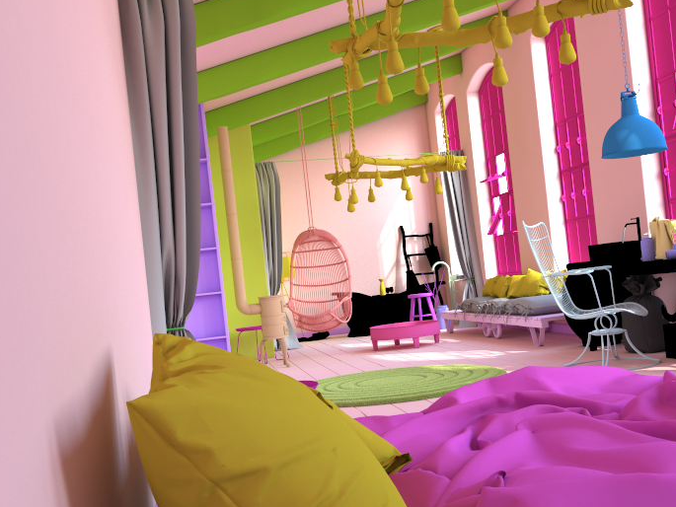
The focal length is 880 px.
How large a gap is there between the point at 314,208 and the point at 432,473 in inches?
504

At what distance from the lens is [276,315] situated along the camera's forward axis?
10.0 meters

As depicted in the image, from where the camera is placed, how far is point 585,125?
30.6 feet

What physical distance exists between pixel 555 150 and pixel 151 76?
22.5 ft

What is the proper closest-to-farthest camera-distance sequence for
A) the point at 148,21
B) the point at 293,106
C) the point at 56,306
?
the point at 56,306 → the point at 148,21 → the point at 293,106

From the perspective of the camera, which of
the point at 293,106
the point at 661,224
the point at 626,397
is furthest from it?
the point at 293,106

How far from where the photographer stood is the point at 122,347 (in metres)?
2.82

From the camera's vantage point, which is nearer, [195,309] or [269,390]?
[269,390]

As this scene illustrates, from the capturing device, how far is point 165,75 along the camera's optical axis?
4742 mm

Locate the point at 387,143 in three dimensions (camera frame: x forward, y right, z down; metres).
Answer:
(15.23, 0.86, -1.91)

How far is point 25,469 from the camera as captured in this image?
3.92 feet

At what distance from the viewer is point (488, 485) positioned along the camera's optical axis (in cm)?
203

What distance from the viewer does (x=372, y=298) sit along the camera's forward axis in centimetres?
1369

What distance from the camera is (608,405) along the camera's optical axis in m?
2.83

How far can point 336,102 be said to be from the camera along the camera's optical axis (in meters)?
12.9

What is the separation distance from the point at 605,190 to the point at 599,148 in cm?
45

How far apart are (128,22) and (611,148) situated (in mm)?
4007

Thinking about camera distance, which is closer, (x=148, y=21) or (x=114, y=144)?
(x=114, y=144)

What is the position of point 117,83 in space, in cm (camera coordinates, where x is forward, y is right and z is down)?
(404, -100, -77)

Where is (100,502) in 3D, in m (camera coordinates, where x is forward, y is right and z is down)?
(1.89, -0.51, 0.54)

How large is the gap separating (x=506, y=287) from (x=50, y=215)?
383 inches

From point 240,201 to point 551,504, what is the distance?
9925 millimetres

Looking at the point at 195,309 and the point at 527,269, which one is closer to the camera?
the point at 195,309
